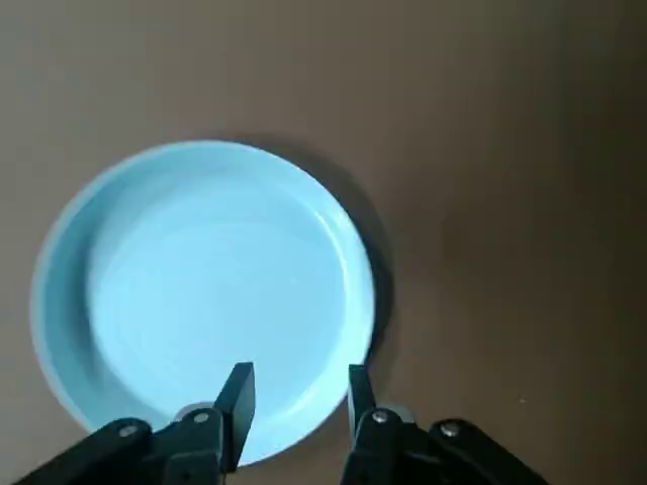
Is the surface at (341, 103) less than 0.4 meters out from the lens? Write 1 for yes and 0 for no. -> 1
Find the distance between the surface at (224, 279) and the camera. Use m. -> The camera is 0.234 meters from the surface at (224, 279).
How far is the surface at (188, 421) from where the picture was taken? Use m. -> Depth: 0.104 meters.
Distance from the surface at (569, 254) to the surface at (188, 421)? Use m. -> They're about 0.263 meters apart.
